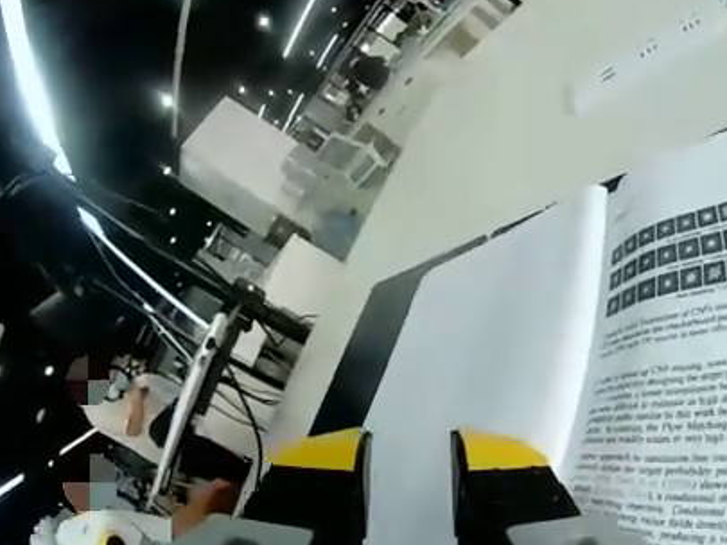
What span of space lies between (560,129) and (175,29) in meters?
3.840

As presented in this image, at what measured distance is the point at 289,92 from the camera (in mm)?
4668

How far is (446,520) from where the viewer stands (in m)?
0.148

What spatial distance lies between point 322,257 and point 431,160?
1537mm

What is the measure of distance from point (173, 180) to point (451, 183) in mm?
5072

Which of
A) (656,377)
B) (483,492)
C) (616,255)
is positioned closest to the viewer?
(483,492)

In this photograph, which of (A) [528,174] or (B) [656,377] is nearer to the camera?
(B) [656,377]

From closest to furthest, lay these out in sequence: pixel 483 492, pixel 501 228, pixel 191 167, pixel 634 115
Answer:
1. pixel 483 492
2. pixel 634 115
3. pixel 501 228
4. pixel 191 167

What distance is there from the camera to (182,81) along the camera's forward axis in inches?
136.58

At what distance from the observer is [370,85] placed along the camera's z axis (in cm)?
427.0

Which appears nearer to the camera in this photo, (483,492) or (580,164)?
(483,492)

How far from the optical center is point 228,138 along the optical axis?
14.208 feet

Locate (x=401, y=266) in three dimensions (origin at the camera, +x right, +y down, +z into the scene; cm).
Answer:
(4.0, -0.7, 40.4)

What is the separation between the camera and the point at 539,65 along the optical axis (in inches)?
14.52

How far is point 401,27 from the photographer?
4249mm

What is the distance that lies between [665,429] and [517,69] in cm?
48.6

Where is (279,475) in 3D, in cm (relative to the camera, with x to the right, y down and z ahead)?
(-2.1, 4.9, 8.0)

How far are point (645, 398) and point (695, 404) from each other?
0.80 inches

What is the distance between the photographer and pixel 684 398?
0.269 ft

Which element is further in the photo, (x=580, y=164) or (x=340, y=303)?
(x=340, y=303)

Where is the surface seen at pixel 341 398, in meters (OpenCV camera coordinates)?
(-0.022, 0.120, 0.347)

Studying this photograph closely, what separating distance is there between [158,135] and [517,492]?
15.419 feet

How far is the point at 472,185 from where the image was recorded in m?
0.350
